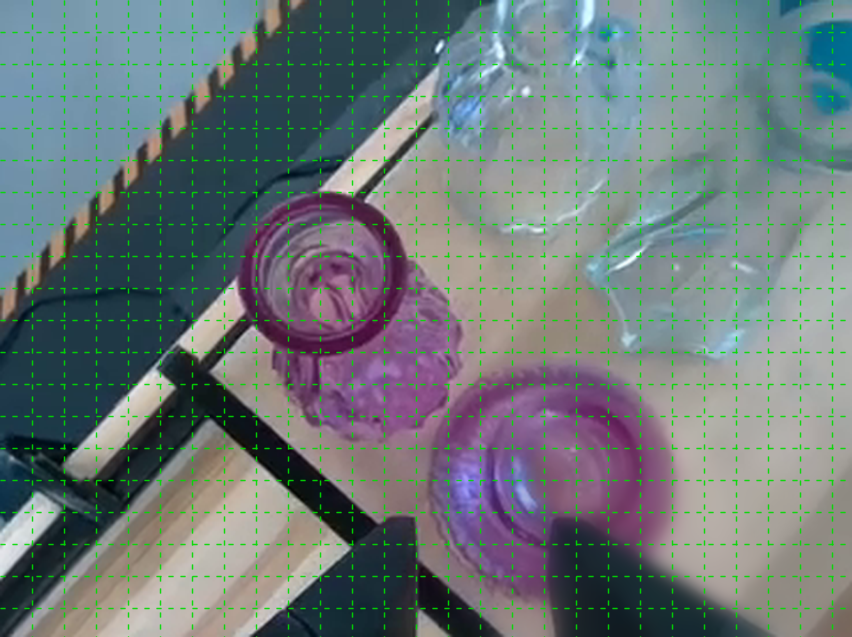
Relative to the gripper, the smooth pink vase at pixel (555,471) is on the right.
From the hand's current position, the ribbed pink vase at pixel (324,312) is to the left.
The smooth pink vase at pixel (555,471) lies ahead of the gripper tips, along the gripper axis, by 0.04 m.
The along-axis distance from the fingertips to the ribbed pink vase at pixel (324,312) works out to 0.07 m.
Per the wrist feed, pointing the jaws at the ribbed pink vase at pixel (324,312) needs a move up.
